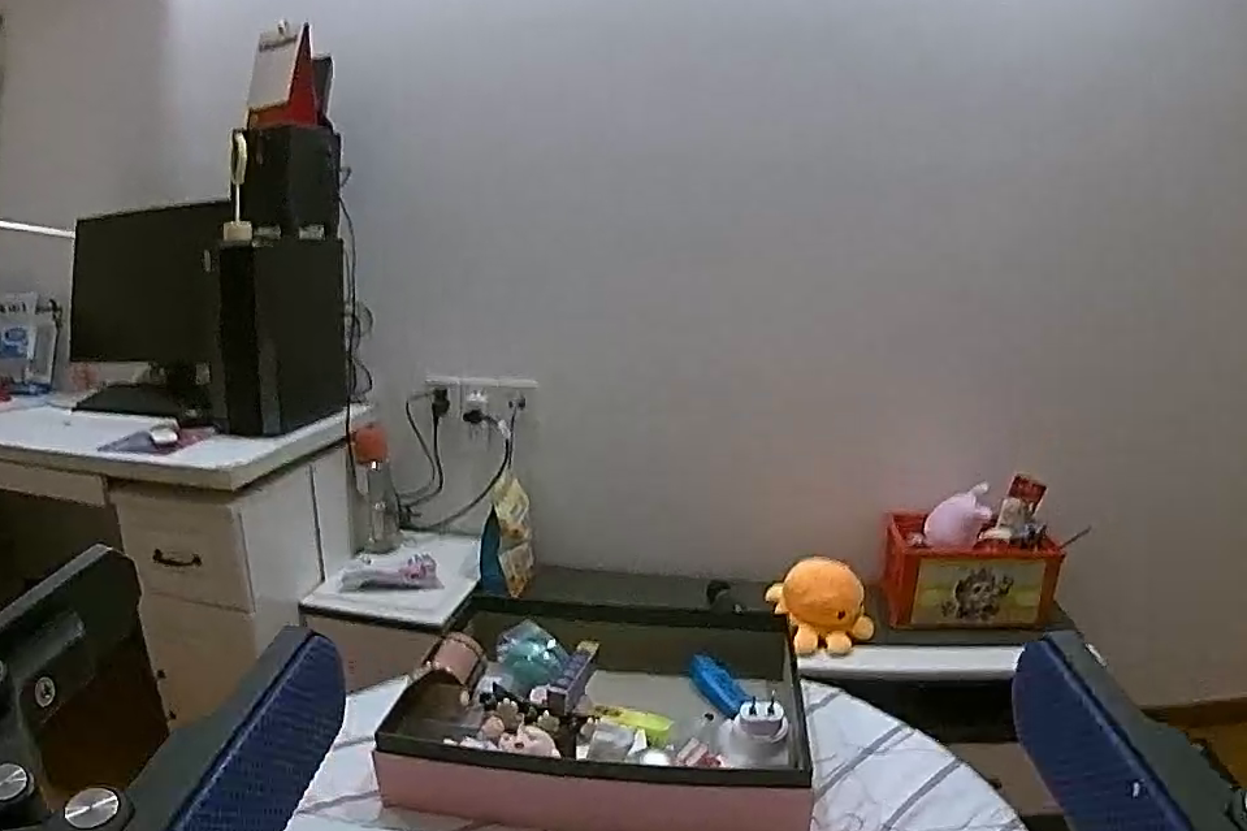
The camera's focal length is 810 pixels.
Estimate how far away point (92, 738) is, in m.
1.382
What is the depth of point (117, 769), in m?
1.298
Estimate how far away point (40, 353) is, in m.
1.699
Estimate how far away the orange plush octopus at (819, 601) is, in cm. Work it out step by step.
Physical size: about 18.0 cm
Edge pixels: (798, 561), (847, 652)
Apparent size = sqrt((847 - 798)^2 + (652 - 561)^2) = 103 px
Depth = focal length * physical size / apparent size = 810 * 18.0 / 103 = 141.6 cm
